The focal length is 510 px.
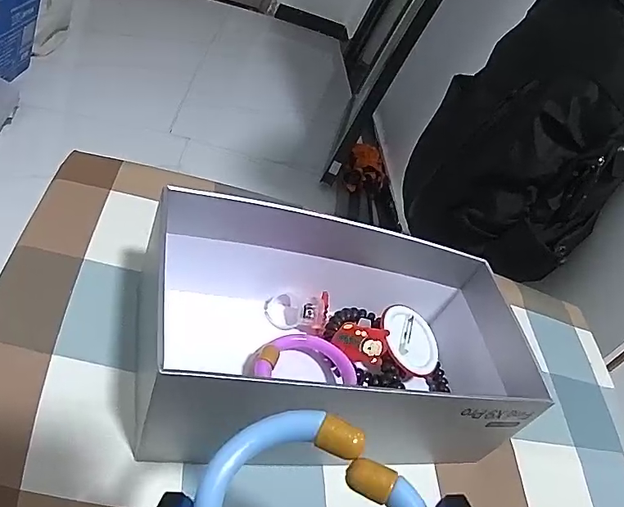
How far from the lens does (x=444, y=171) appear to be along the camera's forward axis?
62.6 centimetres

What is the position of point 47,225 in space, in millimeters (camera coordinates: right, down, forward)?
(-142, -22, 249)

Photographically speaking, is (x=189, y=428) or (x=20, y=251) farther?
(x=20, y=251)

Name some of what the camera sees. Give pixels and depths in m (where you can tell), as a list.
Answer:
- purple bangle (301,343)
- grey box (259,400): 0.161 m
- black backpack (558,119): 0.477 m
- light blue bangle (230,470)

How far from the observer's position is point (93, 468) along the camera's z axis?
167mm

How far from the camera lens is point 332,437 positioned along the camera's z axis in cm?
11.4

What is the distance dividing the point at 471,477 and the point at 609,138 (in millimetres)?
397

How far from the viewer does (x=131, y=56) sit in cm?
143.2

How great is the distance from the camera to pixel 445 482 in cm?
22.9

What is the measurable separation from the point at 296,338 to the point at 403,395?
0.270 ft

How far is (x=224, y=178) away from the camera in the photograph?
1109mm

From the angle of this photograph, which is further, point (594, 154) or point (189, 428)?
point (594, 154)

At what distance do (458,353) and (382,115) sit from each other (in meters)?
1.27

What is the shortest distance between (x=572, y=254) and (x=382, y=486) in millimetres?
585

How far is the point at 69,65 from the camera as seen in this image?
4.155 feet

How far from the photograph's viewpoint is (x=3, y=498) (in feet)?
0.47

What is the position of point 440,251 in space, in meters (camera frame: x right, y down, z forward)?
(0.069, -0.003, 0.267)

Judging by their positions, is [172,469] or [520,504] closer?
[172,469]
